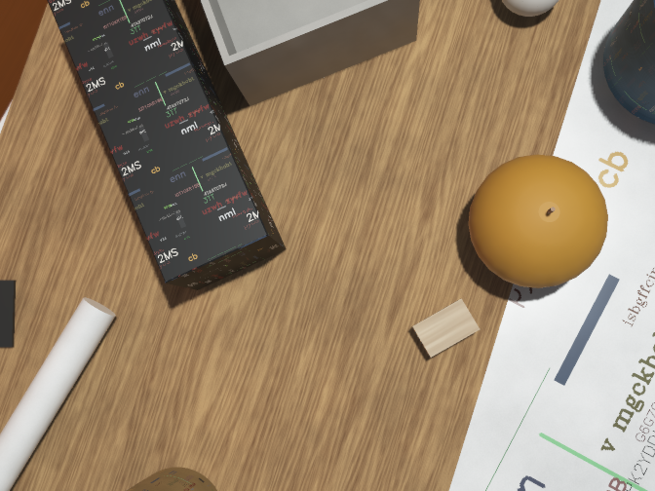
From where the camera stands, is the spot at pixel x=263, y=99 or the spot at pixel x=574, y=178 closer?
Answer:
the spot at pixel x=574, y=178
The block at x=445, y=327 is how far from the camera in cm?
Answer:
~49.4 cm
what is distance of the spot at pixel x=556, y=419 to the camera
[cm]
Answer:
~50.0 cm
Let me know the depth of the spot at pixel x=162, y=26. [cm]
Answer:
~46.8 cm
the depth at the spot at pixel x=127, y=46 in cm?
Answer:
~46.9 cm
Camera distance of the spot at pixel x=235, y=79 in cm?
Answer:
~48.3 cm
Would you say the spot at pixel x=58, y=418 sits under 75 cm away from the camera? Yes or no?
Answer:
yes
